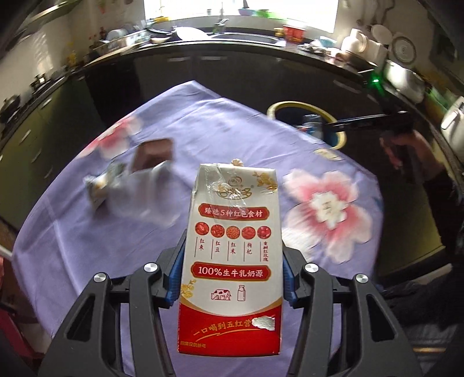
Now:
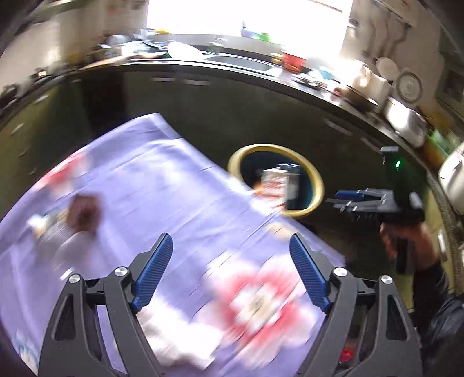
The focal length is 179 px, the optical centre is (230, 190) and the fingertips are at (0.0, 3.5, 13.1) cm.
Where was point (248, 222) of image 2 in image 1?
[302, 148]
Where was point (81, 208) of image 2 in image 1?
[150, 153]
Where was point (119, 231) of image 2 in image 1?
[193, 168]
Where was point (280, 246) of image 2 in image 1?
[330, 164]
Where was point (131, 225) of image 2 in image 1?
[205, 160]
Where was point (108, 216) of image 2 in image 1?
[178, 157]
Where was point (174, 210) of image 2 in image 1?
[242, 144]
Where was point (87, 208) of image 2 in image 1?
[157, 152]
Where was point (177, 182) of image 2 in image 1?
[236, 125]
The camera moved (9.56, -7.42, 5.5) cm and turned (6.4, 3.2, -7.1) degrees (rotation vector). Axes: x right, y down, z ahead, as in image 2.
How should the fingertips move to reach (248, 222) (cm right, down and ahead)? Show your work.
Same point in image 1: (302, 148)
Lens distortion: too large to triangulate
Estimated depth ≈ 26.5 cm
Right of the camera = (x − centre x) × depth ÷ focal length = (248 − 230) × 26.5 ÷ 179 = 2.7 cm
Down from the camera = (y − centre y) × depth ÷ focal length = (222 − 190) × 26.5 ÷ 179 = 4.7 cm
Offset = (right, down, depth) − fingertips = (2.7, 4.7, 26.5) − (0.0, 3.5, 13.1) = (2.7, 1.2, 13.4) cm
Would closing now pinch that exact spot? no
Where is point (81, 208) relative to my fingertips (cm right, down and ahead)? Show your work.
Same point in image 1: (150, 153)
Lens distortion: too large to triangulate
Estimated depth ≈ 21.1 cm
Right of the camera ≈ -23.7 cm
Down from the camera ≈ 2.9 cm
Offset = (right, down, depth) − fingertips = (-23.7, 2.9, 21.1) − (0.0, 3.5, 13.1) = (-23.7, -0.6, 8.0) cm
Would closing now pinch that exact spot? no
